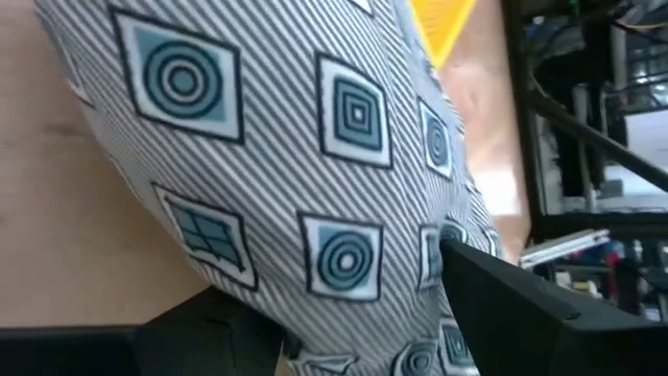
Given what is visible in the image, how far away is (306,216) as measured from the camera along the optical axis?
67 millimetres

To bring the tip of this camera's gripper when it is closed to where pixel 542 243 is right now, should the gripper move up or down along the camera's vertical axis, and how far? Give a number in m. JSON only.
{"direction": "down", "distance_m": 0.061}

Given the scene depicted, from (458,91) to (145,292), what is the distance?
12.81 inches

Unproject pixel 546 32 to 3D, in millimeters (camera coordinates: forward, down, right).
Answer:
(506, -240, 317)

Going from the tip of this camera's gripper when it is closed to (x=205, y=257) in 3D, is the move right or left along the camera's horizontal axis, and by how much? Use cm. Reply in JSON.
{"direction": "left", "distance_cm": 3.7}

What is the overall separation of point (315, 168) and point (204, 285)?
0.080 meters

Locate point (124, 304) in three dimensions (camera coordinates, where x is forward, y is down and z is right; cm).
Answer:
(10.2, 3.4, -6.5)

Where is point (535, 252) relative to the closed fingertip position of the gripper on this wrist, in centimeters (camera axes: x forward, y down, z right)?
(39.8, 7.2, 29.1)

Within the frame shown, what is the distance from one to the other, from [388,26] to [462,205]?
0.060m

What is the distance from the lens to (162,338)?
40 mm

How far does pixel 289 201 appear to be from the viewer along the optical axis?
0.066 m

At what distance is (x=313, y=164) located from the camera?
67 millimetres

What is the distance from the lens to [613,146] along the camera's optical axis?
0.490m

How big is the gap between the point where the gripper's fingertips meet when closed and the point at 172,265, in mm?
66

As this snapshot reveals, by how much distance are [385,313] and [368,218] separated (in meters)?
0.025

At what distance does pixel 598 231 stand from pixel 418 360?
1.854 feet

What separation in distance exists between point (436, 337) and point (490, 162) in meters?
0.377

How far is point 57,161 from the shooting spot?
0.090 metres

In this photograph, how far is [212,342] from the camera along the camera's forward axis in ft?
0.173

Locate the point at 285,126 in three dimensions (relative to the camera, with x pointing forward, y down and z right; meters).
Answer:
(0.064, -0.012, -0.010)

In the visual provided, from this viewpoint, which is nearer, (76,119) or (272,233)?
(272,233)

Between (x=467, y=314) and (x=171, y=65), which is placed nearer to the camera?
(x=171, y=65)

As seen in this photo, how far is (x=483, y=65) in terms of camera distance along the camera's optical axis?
0.416m

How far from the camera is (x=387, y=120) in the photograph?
0.075m

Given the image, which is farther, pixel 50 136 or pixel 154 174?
pixel 50 136
